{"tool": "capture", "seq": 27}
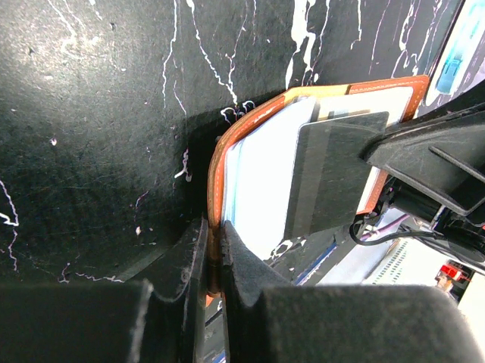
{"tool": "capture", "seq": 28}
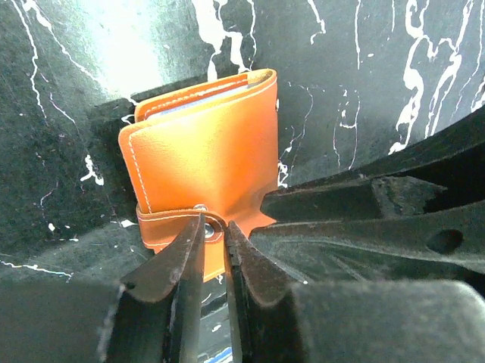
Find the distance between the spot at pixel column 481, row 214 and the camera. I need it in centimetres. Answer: 9.5
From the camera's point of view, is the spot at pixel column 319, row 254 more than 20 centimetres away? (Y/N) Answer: N.
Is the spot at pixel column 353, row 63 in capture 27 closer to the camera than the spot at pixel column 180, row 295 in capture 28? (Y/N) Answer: N.
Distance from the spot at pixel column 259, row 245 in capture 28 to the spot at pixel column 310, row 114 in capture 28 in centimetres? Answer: 8.9
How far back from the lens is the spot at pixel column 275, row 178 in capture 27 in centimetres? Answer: 16.5
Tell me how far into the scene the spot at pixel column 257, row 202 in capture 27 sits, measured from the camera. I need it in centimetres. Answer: 16.1
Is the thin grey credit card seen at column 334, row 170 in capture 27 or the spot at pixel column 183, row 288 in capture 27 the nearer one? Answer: spot at pixel column 183, row 288 in capture 27
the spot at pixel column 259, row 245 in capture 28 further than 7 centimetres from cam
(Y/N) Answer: Y.
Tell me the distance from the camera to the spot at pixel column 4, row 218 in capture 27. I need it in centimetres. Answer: 8.5
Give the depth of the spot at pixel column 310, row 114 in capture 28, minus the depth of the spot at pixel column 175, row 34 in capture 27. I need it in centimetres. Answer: 9.5
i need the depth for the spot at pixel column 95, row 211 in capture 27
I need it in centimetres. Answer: 10.8
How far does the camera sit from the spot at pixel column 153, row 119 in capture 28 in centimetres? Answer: 12.4
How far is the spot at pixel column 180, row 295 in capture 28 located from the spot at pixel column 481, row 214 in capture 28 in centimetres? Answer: 8.5
